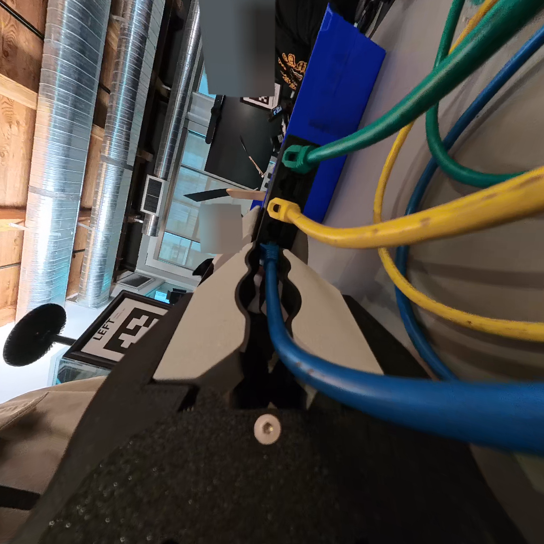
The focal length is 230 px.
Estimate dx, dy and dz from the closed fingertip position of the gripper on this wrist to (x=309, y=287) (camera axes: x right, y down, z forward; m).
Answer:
(0.017, 0.022, -0.055)

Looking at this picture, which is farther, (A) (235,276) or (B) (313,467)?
(A) (235,276)

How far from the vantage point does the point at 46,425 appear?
11.60 inches

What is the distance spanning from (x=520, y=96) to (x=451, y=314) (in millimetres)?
113

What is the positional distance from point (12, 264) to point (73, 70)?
2.315 m

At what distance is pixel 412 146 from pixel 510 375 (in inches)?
7.06

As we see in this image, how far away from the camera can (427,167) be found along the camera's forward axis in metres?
0.149

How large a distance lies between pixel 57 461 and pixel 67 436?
0.088ft

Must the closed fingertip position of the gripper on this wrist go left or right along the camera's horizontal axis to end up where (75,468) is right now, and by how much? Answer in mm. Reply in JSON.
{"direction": "left", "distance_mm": 40}

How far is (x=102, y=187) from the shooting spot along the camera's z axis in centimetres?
311.8

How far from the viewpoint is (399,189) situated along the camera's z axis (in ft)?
0.611

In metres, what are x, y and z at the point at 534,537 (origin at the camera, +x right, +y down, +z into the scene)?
(0.074, 0.074, 0.064)

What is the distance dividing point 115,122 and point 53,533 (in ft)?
13.015

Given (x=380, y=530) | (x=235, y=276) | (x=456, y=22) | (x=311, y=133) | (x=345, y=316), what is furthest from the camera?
(x=311, y=133)

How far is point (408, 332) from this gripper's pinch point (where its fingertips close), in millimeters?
93

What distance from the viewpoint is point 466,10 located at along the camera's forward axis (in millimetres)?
175

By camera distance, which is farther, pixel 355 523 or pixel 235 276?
pixel 235 276

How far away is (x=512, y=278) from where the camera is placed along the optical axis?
0.292ft

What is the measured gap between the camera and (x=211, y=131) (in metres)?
3.428

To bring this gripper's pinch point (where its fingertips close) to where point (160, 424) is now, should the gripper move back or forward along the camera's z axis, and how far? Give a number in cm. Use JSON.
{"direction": "back", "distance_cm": 10.2}

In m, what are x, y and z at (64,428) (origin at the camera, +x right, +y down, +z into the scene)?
(-0.268, 0.202, 0.294)

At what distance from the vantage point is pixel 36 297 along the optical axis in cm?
261.5

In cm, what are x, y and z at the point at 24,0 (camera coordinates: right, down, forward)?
(-232.0, -254.8, 213.9)

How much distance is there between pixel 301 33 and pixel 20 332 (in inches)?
83.37

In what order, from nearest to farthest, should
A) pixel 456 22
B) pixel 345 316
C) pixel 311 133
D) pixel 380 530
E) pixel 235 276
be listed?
pixel 380 530, pixel 345 316, pixel 235 276, pixel 456 22, pixel 311 133

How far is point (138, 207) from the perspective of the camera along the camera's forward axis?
4645 millimetres

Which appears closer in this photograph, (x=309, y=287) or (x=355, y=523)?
(x=355, y=523)
